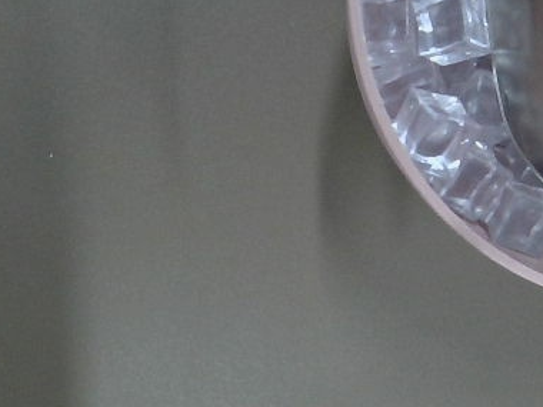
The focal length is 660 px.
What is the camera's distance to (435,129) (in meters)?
0.227

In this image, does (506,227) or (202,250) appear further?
(202,250)

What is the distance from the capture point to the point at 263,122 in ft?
0.948

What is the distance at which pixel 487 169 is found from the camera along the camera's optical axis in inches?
9.07

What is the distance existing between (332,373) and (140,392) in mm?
85

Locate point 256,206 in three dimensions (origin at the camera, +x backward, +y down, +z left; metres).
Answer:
(-0.291, 0.001, 0.007)

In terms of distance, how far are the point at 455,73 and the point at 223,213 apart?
0.377 ft

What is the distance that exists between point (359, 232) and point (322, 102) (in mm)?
60

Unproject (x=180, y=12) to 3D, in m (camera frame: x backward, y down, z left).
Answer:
(-0.283, -0.082, 0.039)

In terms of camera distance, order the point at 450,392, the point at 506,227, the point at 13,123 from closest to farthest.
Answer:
the point at 506,227 < the point at 13,123 < the point at 450,392

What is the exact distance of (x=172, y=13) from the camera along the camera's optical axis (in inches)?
11.12

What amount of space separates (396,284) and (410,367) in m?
0.039

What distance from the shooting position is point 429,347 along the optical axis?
0.302 metres

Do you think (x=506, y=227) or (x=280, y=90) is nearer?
(x=506, y=227)

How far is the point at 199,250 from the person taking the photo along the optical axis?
0.290 m

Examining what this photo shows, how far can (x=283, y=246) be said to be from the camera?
0.293m

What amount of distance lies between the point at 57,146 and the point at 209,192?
0.067m

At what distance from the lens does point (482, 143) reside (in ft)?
0.757

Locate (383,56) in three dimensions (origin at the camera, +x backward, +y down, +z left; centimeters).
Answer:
(-22.8, -5.1, -3.9)

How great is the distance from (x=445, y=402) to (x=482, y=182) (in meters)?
0.124

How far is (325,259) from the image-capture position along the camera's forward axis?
295mm

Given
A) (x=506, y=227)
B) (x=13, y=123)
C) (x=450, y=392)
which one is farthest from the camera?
(x=450, y=392)

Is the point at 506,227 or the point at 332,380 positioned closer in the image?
the point at 506,227
